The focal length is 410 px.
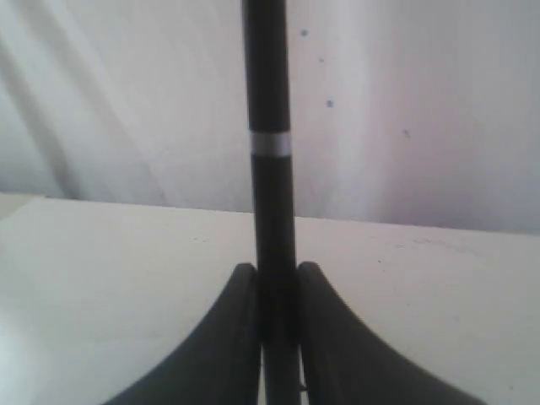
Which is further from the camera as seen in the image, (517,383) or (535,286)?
(535,286)

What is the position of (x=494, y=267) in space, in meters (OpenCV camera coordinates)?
(0.241, 0.088, 0.450)

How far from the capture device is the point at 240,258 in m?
0.606

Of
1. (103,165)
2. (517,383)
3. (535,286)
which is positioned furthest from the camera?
(103,165)

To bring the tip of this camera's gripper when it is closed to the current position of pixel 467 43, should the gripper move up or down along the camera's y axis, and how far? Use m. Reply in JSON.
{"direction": "up", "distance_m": 0.191}

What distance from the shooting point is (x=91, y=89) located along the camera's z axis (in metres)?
0.909

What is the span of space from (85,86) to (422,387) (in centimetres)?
98.3

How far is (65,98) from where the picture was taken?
989 mm

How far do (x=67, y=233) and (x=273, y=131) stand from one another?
0.906 m

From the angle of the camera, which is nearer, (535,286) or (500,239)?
(535,286)

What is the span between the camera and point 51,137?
1.145 meters

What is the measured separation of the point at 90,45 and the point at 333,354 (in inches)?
34.76

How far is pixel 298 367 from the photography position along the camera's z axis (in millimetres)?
106

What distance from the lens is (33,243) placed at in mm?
900

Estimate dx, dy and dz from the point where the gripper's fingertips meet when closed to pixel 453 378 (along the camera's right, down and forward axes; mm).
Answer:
(158, 134, 244)

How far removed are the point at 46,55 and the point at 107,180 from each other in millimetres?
340

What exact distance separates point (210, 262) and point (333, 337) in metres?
0.559

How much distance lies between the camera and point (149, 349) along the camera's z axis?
50.8cm

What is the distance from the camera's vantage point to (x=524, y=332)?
379 millimetres

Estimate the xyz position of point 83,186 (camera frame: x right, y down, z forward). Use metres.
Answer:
(-0.540, 0.006, 1.220)

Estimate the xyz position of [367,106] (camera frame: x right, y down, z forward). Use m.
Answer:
(0.136, -0.108, 0.577)

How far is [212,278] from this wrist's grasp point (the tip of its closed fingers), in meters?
0.485

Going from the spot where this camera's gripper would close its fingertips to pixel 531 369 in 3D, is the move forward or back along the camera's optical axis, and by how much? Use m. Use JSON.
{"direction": "forward", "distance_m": 0.229}

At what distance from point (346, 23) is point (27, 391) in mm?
601

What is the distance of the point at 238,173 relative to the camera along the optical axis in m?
0.810

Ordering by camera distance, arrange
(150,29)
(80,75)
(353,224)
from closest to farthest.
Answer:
(353,224) → (150,29) → (80,75)

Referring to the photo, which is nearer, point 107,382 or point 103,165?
point 107,382
